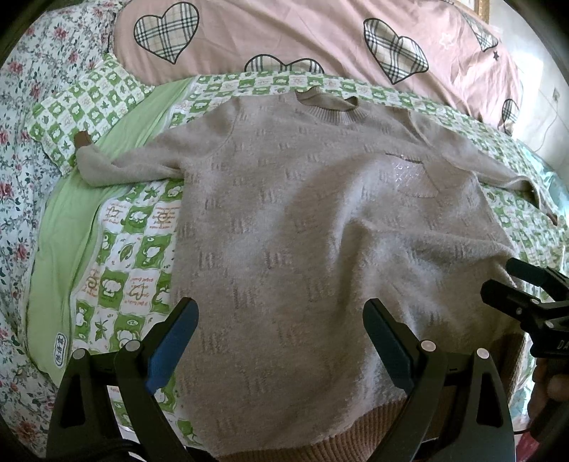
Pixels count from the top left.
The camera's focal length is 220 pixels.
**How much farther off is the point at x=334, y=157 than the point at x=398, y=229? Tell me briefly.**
It's 1.9 inches farther away.

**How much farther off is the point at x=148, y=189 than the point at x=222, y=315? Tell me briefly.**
It's 3.7 inches farther away.

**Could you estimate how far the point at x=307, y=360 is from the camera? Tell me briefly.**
The camera is 6.1 inches from the point at x=307, y=360.

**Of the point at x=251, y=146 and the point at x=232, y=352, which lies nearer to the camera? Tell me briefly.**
The closer one is the point at x=232, y=352.

